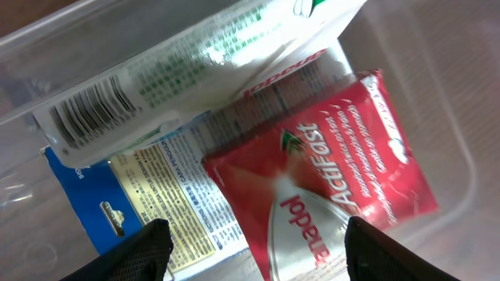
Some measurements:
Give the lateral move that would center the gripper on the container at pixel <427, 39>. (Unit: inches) 4.8 inches to the right
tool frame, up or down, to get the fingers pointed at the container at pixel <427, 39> up
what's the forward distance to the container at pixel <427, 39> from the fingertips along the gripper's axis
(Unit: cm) approx. 11.8 centimeters
